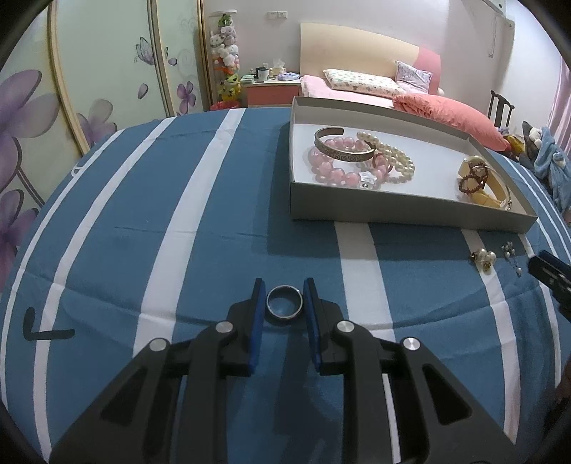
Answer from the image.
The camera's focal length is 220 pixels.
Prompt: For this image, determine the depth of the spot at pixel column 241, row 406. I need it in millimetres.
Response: Approximately 85 millimetres.

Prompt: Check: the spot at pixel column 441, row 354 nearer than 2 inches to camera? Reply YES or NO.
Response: NO

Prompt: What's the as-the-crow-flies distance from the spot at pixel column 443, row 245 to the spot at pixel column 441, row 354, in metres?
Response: They're about 0.091 metres apart.

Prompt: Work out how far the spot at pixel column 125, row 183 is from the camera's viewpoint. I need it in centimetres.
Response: I'd say 20.2 centimetres.

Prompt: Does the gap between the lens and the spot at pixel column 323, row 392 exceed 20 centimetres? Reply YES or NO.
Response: NO

